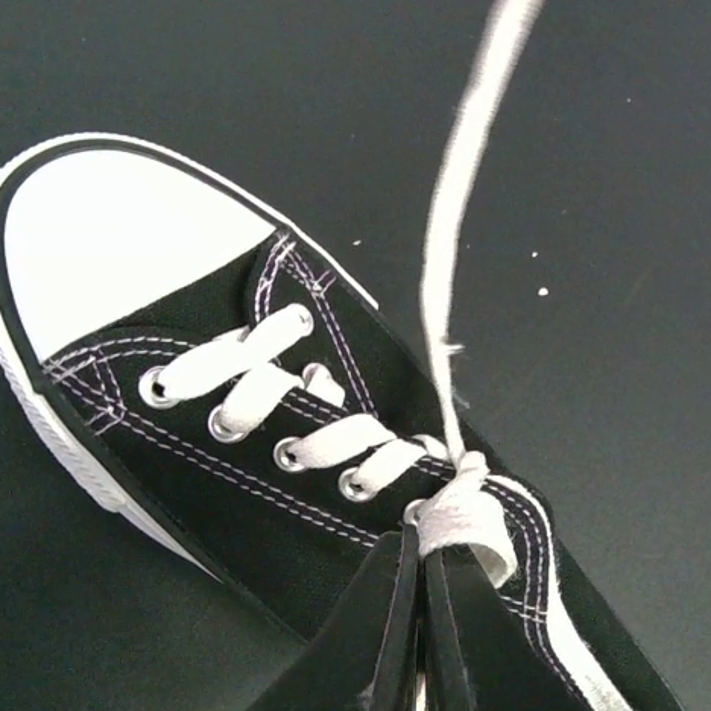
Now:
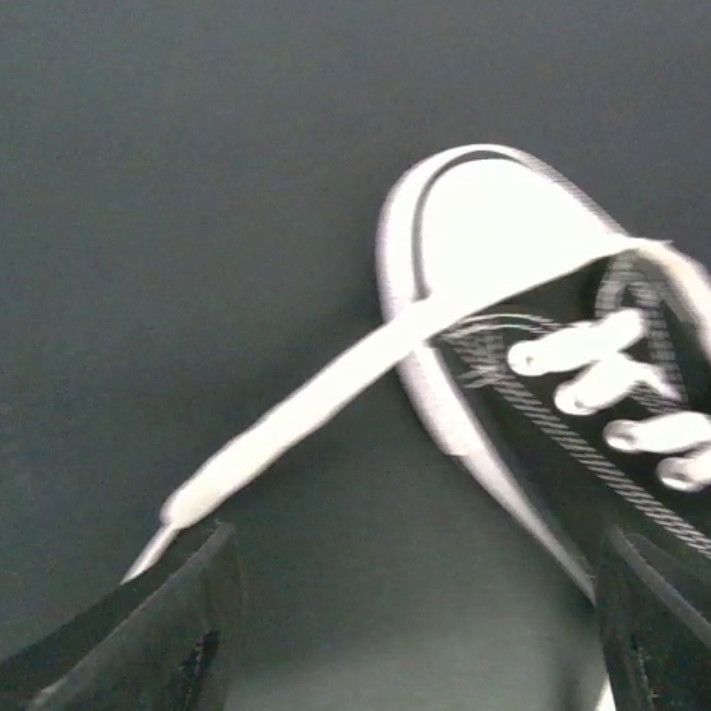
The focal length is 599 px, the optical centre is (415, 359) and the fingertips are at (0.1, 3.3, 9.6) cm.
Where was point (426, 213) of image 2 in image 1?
[6, 230]
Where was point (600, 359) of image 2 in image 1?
[243, 374]
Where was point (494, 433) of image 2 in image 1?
[128, 484]
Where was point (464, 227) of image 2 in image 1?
[60, 240]
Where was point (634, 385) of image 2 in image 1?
[290, 396]
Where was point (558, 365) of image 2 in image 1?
[194, 390]
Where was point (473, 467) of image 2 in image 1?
[132, 521]
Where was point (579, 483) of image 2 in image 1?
[253, 519]
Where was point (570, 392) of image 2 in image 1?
[215, 419]
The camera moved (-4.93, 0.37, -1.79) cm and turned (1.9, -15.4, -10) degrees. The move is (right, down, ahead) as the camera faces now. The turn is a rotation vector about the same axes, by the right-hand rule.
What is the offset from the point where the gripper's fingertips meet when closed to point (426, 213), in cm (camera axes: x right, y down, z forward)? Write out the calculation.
In image 1: (6, 230)
Lens distortion: small
Corrected for the turn = (6, 230) rotated by (-1.9, 15.4, 10) degrees = (233, 218)
Disparity in x = 233 - 426 = -193 px
Pixels from centre = 233 - 415 = -182 px
Depth = (focal length · move right - pixels from centre · move ahead) / disparity = (599 · (-4.93) - (-182) · (-1.79)) / (-193) = (-2953.07 - 325.78) / (-193) = -3278.85 / (-193) = 17.0 cm
Right of the camera = (x - centre x) · depth / focal length = (426 - 415) · 17.0 / 599 = 0.3 cm
Down from the camera = (y - centre y) · depth / focal length = (213 - 359) · 17.0 / 599 = -4.1 cm
Offset = (right, down, depth) - fingertips = (0.3, -4.1, 17.0) - (0.1, 3.3, 9.6) = (0.2, -7.4, 7.4) cm
Between the fingers? no
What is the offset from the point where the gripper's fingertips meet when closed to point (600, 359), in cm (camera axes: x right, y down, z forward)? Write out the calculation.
In image 1: (243, 374)
Lens distortion: small
Corrected for the turn = (243, 374) rotated by (-1.9, 15.4, 10) degrees = (406, 378)
Disparity in x = 406 - 600 = -194 px
Pixels from centre = 406 - 415 = -9 px
Depth = (focal length · move right - pixels from centre · move ahead) / disparity = (599 · (-4.93) - (-9) · (-1.79)) / (-194) = (-2953.07 - 16.11) / (-194) = -2969.18 / (-194) = 15.3 cm
Right of the camera = (x - centre x) · depth / focal length = (600 - 415) · 15.3 / 599 = 4.7 cm
Down from the camera = (y - centre y) · depth / focal length = (359 - 359) · 15.3 / 599 = 0.0 cm
Offset = (right, down, depth) - fingertips = (4.7, 0.0, 15.3) - (0.1, 3.3, 9.6) = (4.6, -3.3, 5.7) cm
Between the fingers? no
